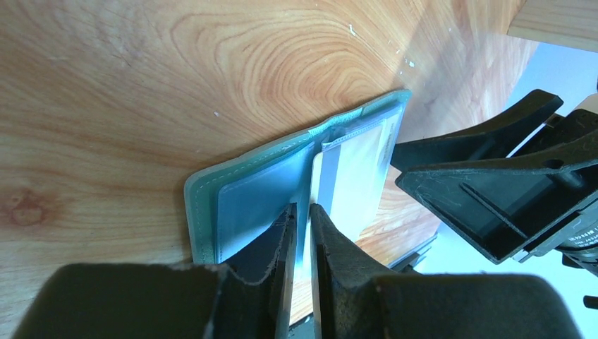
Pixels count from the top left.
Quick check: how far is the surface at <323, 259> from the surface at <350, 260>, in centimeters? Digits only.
0.7
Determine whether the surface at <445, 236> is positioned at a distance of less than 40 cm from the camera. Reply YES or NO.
NO
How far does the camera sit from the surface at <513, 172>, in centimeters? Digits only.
16.6
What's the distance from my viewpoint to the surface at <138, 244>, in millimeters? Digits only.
97
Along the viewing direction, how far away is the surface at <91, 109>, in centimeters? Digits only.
7.0
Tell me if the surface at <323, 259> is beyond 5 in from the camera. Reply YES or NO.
NO
